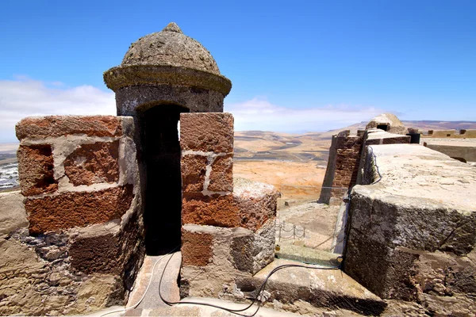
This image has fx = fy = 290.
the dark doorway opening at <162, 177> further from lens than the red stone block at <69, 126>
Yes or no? yes
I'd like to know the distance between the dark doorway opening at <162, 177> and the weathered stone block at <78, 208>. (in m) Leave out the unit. 1.58
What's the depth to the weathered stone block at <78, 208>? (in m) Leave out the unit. 1.60
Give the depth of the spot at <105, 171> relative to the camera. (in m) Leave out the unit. 1.62
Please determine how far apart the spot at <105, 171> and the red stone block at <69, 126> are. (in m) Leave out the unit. 0.30
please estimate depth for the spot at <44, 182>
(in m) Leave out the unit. 1.54
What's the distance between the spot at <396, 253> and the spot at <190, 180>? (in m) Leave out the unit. 1.12
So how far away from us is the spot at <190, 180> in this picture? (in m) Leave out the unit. 1.69
